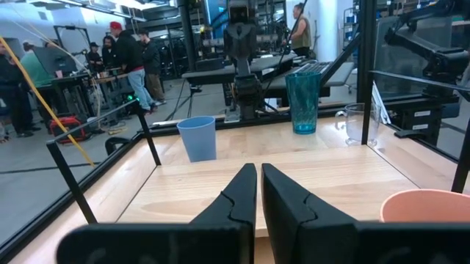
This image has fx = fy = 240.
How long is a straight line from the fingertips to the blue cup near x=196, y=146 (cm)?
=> 39.3 centimetres
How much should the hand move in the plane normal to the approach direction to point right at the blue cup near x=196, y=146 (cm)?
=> left: 9.5 centimetres, then down: 13.5 centimetres
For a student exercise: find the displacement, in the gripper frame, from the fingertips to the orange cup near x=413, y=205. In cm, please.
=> right: 12.4 centimetres, then down: 5.6 centimetres, then forward: 5.3 centimetres
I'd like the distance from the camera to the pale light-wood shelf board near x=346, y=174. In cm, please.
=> 35.5 centimetres
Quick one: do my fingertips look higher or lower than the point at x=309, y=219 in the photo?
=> higher
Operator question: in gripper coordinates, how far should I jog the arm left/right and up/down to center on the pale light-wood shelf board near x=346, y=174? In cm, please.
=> right: 15.4 centimetres, then down: 12.2 centimetres
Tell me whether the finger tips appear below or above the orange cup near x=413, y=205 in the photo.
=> above
